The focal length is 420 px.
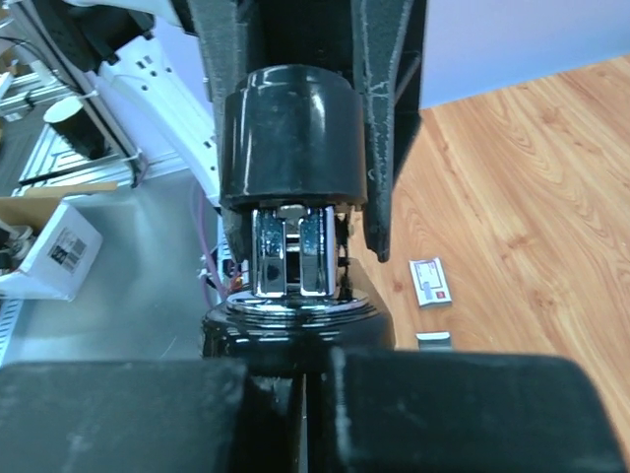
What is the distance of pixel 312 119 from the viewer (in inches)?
3.13

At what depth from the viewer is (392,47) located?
0.100m

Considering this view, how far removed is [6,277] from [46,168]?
421 millimetres

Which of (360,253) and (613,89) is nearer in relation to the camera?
(360,253)

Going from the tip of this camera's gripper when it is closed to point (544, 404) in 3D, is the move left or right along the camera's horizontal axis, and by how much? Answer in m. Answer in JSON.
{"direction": "right", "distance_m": 0.026}

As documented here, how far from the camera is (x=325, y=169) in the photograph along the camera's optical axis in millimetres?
79

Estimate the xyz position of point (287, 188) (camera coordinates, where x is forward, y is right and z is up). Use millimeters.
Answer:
(78, -5, 9)

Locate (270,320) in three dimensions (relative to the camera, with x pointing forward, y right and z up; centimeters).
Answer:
(7.8, -0.8, -1.6)

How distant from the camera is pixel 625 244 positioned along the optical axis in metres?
0.523

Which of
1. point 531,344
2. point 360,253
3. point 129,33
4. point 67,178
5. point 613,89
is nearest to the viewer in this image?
point 129,33

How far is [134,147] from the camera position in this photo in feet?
2.614

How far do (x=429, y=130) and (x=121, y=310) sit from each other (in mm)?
576

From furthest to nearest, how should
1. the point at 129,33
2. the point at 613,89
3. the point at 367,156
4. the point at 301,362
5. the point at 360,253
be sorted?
1. the point at 613,89
2. the point at 360,253
3. the point at 129,33
4. the point at 367,156
5. the point at 301,362

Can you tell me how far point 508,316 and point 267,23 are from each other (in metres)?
0.465

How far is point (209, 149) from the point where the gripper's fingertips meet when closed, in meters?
0.359

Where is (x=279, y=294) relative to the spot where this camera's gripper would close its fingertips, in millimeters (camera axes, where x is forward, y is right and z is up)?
(-66, 2, 6)

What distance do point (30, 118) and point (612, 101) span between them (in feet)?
10.789

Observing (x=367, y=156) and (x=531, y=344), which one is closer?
(x=367, y=156)

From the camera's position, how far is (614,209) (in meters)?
0.557

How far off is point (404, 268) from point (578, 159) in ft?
1.024

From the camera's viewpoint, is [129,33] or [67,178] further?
[67,178]

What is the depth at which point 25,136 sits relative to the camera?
2.667m

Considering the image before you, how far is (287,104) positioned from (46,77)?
130.9cm

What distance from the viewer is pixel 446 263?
0.560 m

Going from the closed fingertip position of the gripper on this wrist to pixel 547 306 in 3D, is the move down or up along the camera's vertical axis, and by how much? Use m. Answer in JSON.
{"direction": "down", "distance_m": 0.065}

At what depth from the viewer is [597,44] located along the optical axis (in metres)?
0.768

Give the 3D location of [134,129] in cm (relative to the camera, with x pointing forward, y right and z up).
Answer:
(77.5, -33.6, 19.9)
